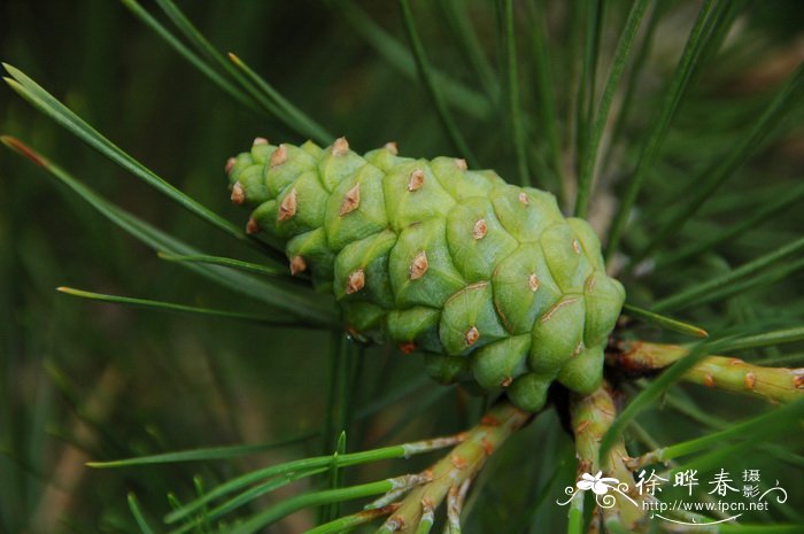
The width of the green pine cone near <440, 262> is 0.03 metres.
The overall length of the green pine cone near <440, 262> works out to 0.06 metres.
